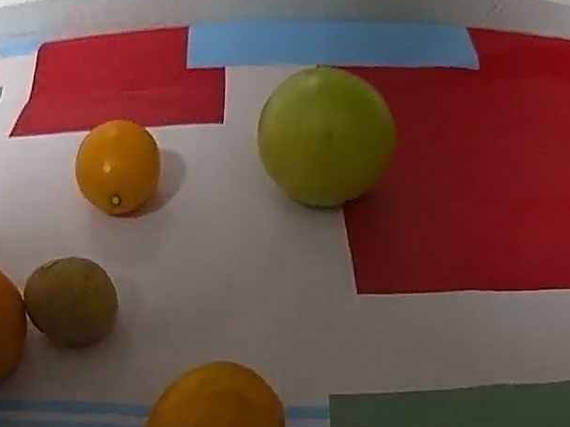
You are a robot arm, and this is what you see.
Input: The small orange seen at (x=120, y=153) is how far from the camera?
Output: 20.1 centimeters.
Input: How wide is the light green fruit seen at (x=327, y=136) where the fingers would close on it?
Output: 4.7 centimeters.
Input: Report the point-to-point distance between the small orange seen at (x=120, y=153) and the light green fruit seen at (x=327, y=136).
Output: 7.3 centimeters.
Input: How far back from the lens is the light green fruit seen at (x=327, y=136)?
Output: 18.2 centimeters.
